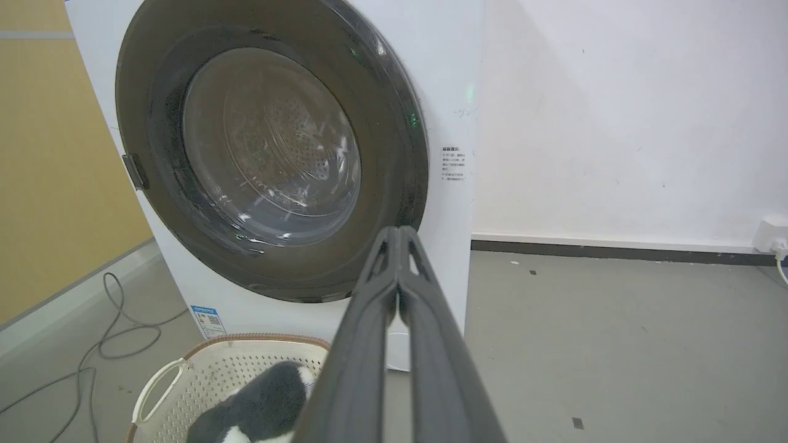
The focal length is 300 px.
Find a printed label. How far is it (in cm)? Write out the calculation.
Location: (452, 157)
Opposite edges: (453, 146), (453, 181)
Size in pixels = 181 − 146 = 35 px
Real size ≈ 4.7 cm
Distance from the camera = focal length × real size / size in pixels = 300 × 4.7 / 35 = 40.3 cm
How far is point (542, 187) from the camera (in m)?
0.927
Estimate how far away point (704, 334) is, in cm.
70.6
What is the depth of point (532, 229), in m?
1.002
